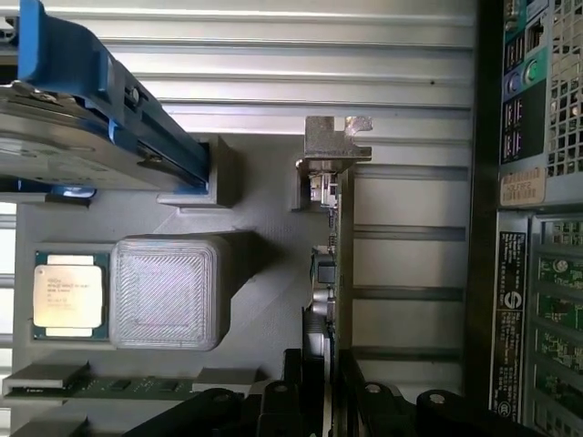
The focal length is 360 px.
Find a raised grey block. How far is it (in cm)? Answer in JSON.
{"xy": [168, 291], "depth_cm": 8.5}
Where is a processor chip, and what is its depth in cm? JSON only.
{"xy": [68, 295], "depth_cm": 21.1}
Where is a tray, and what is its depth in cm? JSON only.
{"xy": [265, 237], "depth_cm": 22.6}
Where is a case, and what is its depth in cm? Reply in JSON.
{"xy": [533, 274], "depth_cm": 20.6}
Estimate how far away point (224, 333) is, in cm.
9.1
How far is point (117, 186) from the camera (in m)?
0.208
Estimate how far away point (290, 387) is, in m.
0.098
